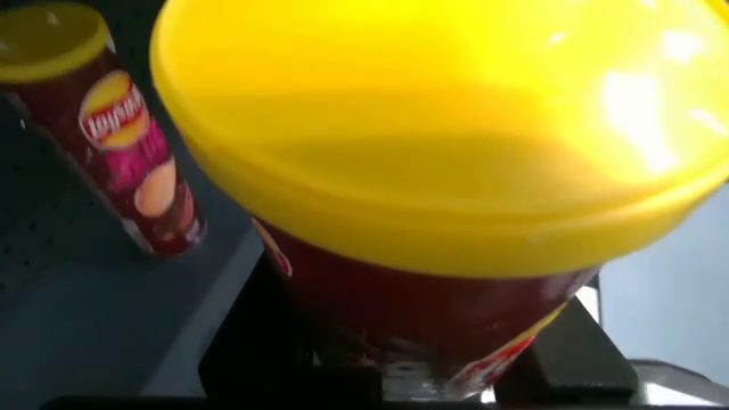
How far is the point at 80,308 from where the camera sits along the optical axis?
312mm

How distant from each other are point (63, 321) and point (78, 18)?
0.236 metres

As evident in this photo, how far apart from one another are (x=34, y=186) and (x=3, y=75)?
148 millimetres

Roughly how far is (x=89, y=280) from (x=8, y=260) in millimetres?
60

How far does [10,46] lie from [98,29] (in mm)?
45

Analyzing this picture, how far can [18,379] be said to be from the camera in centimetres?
27.4

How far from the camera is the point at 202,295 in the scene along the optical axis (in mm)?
331

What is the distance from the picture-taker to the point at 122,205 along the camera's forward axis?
0.940ft

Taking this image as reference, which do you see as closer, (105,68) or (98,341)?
(105,68)

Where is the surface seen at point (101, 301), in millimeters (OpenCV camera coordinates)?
(-228, 78, 317)

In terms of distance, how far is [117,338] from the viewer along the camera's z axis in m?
0.299

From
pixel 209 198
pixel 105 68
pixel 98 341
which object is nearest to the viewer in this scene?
pixel 105 68

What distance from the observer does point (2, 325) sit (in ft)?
0.973

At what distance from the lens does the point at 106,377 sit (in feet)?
0.921

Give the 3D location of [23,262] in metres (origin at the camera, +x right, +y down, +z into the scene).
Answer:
(-0.297, 0.045, 0.318)

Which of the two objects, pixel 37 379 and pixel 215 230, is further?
pixel 215 230

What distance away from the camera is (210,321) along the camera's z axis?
31.6 centimetres

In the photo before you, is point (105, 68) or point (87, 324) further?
point (87, 324)

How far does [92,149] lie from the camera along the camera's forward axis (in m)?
0.244

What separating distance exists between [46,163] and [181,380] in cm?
21.9

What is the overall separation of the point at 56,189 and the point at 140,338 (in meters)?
0.158

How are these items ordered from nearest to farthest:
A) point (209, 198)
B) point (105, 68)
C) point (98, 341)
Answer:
point (105, 68), point (98, 341), point (209, 198)

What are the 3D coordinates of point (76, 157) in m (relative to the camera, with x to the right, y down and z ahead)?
(-0.195, -0.036, 0.248)
